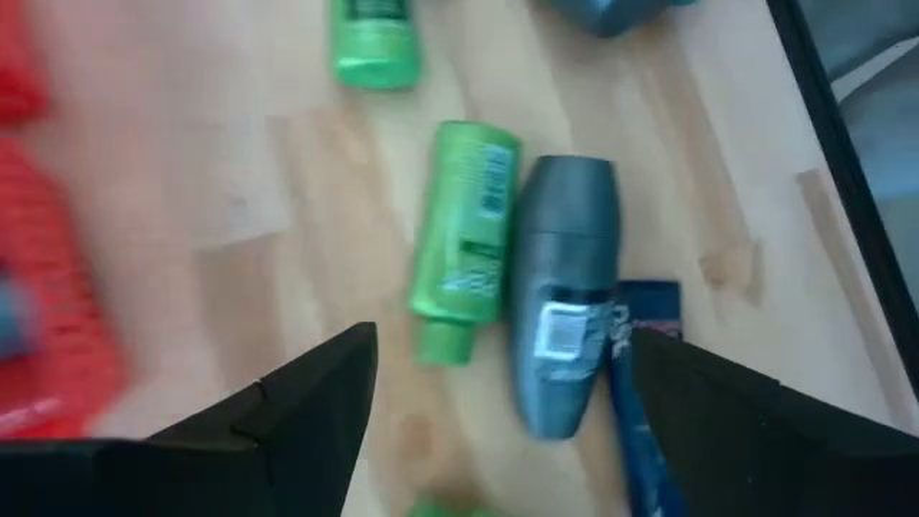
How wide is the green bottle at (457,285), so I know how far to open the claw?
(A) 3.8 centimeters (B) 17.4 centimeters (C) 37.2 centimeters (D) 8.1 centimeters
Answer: (A) 3.8 centimeters
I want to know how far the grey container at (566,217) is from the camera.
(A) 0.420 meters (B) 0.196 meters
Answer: (B) 0.196 meters
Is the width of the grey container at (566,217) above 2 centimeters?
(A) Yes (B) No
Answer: (A) Yes
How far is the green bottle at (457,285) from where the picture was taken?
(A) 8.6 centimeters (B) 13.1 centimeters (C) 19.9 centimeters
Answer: (C) 19.9 centimeters
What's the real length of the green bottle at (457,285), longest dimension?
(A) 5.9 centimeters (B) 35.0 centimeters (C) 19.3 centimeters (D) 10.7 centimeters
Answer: (D) 10.7 centimeters
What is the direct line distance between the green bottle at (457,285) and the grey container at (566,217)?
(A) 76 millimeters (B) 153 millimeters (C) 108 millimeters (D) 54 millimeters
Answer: (D) 54 millimeters
